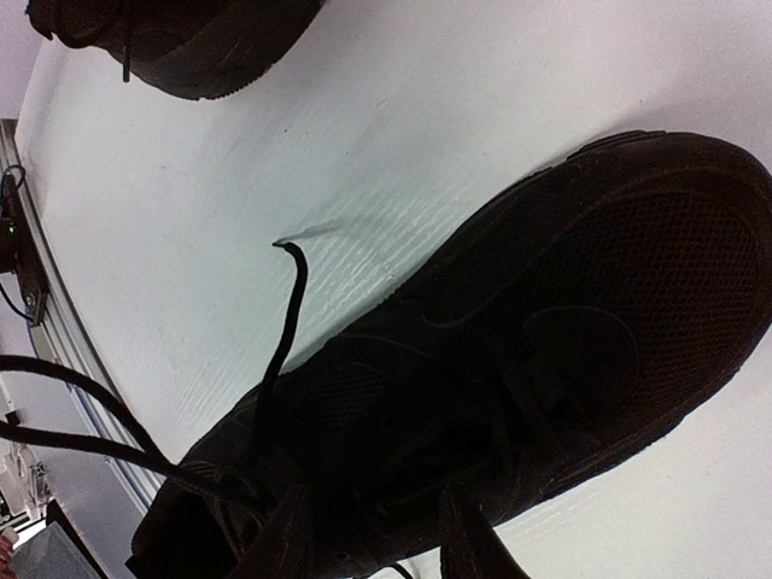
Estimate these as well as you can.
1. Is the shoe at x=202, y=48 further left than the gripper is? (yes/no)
yes
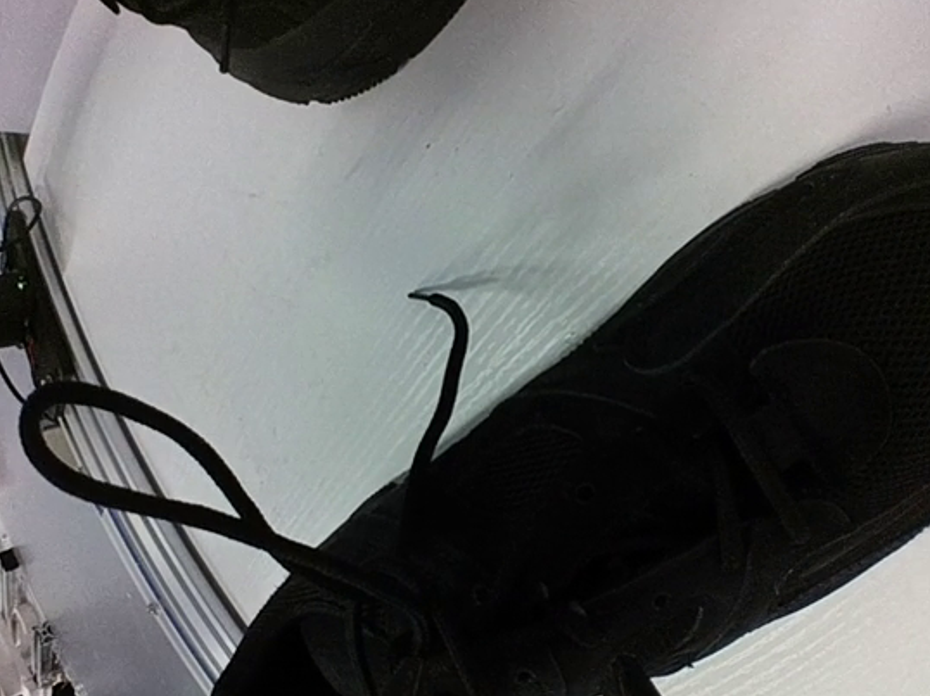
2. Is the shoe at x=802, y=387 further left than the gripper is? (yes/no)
no
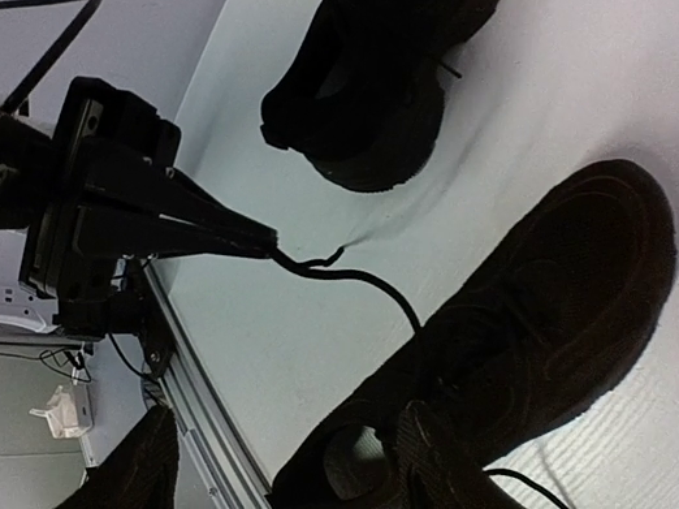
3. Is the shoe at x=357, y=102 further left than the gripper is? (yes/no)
no
